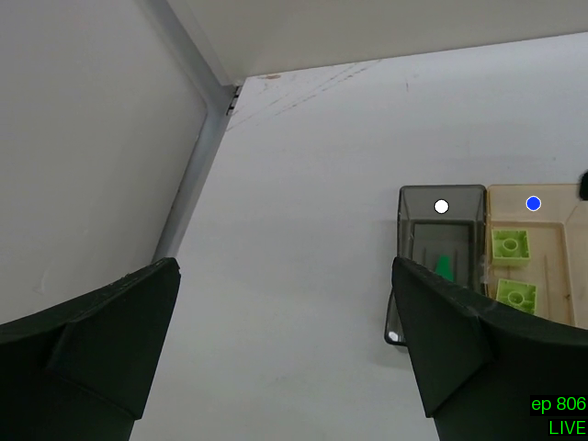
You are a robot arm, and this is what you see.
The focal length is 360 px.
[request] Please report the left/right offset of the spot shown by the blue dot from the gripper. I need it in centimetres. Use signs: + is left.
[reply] -23.4
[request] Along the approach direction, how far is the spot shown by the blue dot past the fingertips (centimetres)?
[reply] 14.9
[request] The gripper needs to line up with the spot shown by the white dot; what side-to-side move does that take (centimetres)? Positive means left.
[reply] -16.1
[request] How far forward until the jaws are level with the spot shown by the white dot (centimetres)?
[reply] 17.4
